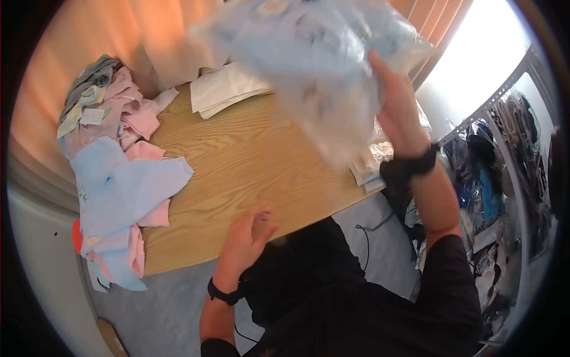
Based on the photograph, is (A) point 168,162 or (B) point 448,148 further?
(B) point 448,148

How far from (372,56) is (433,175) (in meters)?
0.192

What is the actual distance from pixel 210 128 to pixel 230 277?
38.2 cm

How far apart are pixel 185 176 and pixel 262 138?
221 mm

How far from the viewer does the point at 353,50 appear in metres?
0.174

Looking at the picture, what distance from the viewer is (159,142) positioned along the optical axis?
1.444 feet

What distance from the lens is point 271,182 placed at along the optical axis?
0.422 meters

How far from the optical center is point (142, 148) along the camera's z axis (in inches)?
14.88

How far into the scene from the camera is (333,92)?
0.184 m

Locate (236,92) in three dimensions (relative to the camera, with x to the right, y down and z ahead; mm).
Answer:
(-148, -230, 476)

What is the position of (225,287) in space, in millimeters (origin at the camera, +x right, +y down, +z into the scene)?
(-118, 217, 277)

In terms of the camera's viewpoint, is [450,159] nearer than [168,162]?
No

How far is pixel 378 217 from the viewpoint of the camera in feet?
3.999

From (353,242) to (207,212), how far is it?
1.029m

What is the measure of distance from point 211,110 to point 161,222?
12.99 inches

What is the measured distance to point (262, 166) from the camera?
43.6 centimetres

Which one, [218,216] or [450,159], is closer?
[218,216]

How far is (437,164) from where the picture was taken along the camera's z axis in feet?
0.677

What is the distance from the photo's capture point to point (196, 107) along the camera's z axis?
456 mm

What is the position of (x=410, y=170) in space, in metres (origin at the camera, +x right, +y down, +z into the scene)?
(0.177, -0.003, 0.220)

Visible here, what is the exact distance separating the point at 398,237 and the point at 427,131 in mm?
951
